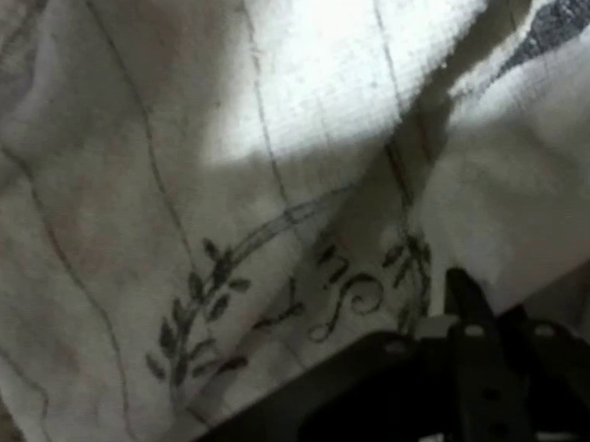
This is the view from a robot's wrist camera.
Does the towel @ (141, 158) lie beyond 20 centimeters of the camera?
No.

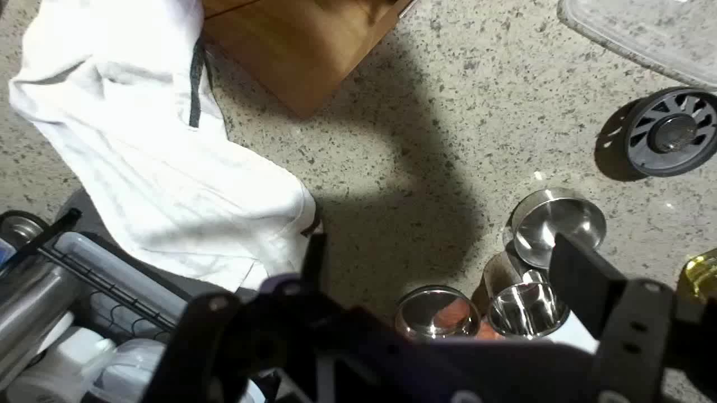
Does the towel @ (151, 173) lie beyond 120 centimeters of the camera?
No.

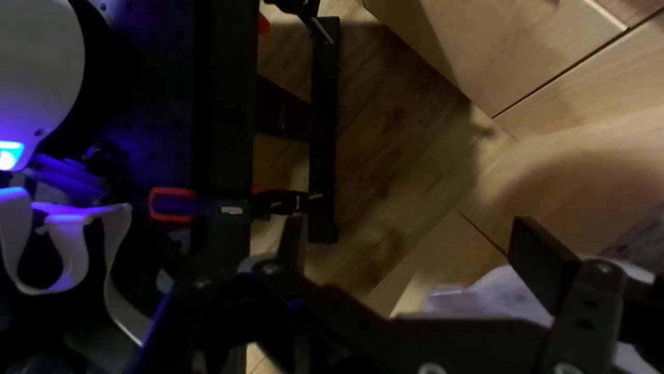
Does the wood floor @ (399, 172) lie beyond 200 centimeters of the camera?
No.

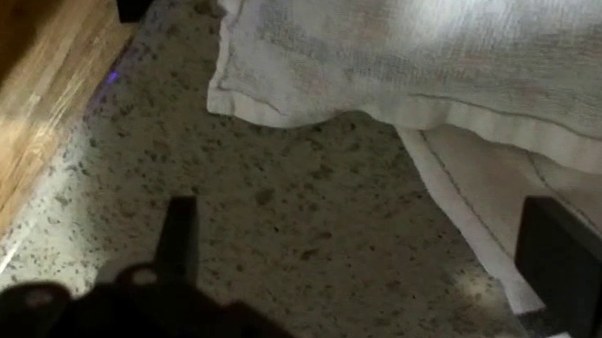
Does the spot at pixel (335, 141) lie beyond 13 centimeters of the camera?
Yes.

